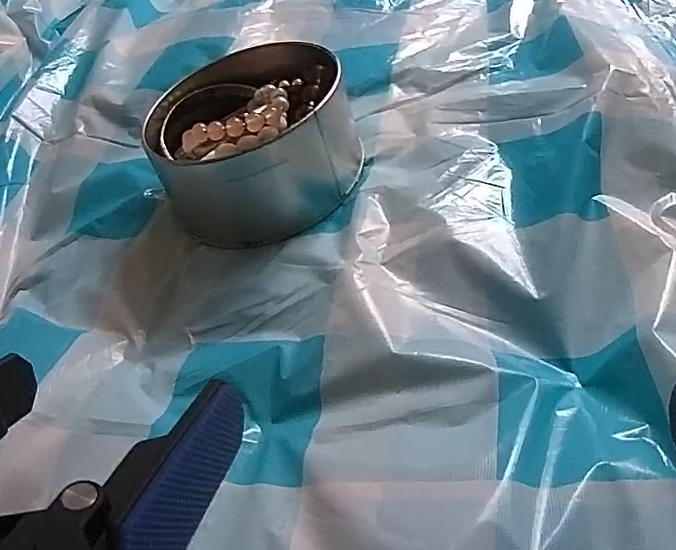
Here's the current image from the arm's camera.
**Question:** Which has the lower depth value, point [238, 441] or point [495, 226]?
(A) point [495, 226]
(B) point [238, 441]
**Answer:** (B) point [238, 441]

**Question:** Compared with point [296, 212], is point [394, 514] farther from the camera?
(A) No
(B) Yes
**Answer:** (A) No

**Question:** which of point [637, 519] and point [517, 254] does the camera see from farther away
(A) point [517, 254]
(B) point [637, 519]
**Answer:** (A) point [517, 254]

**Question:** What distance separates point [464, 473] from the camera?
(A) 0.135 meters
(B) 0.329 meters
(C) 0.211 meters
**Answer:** (A) 0.135 meters

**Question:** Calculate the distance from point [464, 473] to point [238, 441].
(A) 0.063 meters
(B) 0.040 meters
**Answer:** (A) 0.063 meters

